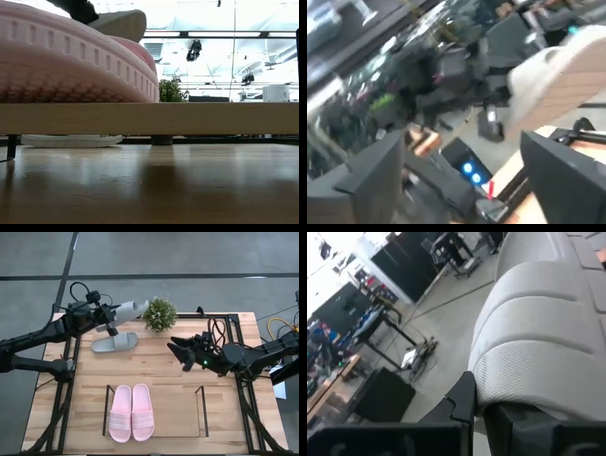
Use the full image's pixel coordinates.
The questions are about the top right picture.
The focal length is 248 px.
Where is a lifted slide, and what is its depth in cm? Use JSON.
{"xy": [576, 69], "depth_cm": 28.0}
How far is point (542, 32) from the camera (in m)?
3.676
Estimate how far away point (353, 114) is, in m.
4.207
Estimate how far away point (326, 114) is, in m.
4.145
